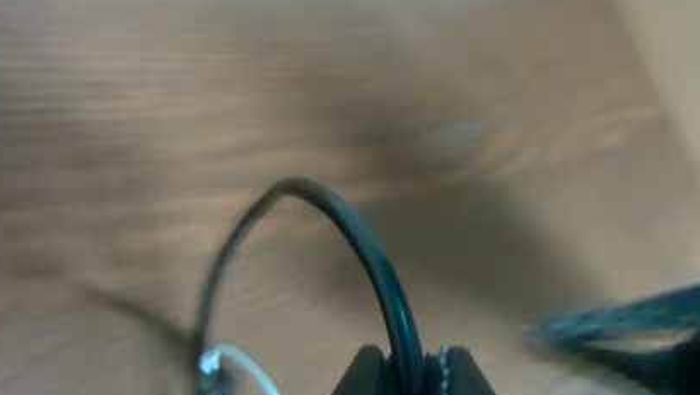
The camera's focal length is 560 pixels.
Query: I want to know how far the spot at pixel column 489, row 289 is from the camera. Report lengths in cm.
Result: 38.8 cm.
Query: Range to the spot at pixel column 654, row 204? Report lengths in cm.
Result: 60.7 cm.
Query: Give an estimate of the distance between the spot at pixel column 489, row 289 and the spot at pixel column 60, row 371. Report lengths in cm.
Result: 26.3 cm.
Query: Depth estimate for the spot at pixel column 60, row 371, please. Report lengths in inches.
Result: 9.0 in.
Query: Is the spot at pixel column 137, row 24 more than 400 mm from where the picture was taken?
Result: Nope.
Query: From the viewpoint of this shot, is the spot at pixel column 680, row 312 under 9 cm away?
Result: Nope.
